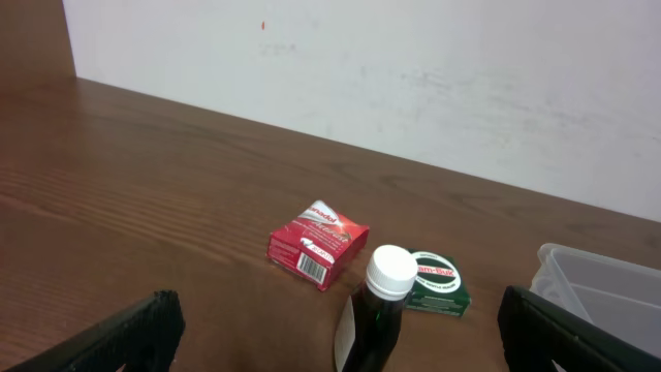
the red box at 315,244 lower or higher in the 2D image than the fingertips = higher
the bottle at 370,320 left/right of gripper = right
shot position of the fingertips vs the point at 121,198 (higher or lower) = lower
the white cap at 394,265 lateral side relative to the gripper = right
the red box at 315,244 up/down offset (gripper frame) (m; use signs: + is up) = -0.116
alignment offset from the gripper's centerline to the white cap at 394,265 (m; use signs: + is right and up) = (0.037, -0.060)
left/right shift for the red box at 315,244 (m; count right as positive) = -0.017
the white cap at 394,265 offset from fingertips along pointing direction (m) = 0.092
